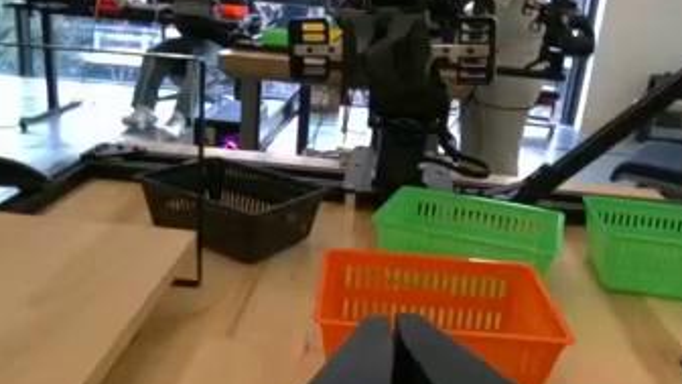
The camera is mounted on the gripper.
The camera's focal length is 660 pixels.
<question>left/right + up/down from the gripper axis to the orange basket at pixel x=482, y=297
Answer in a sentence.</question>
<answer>To line the gripper up with the orange basket at pixel x=482, y=297 in its own frame, it should move 10.4 cm to the right and 16.3 cm down.</answer>
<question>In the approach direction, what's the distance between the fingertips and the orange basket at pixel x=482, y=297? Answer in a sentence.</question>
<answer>The fingertips would draw level with the orange basket at pixel x=482, y=297 after a forward move of 35.6 cm.</answer>
